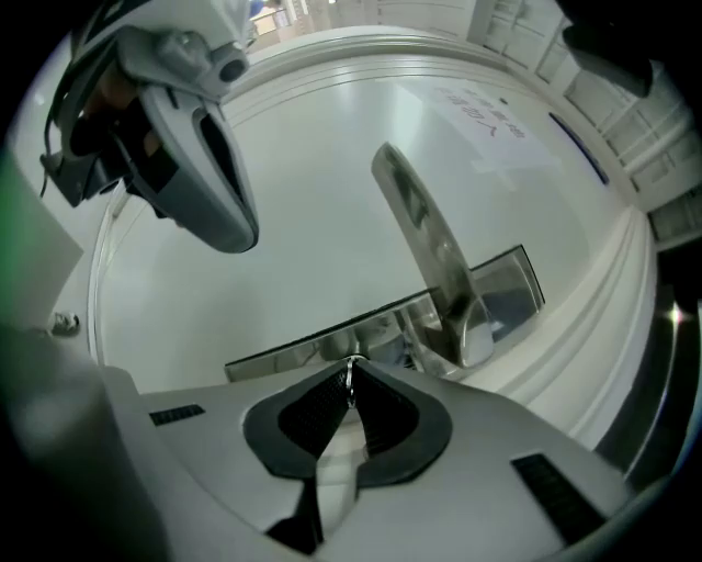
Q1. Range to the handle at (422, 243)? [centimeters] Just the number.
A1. 8.0

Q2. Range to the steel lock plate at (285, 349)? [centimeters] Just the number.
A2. 13.2

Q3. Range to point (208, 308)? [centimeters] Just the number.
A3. 14.8

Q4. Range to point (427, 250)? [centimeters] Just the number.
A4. 7.9

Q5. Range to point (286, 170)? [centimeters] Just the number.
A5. 17.2

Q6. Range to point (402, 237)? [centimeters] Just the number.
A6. 14.4

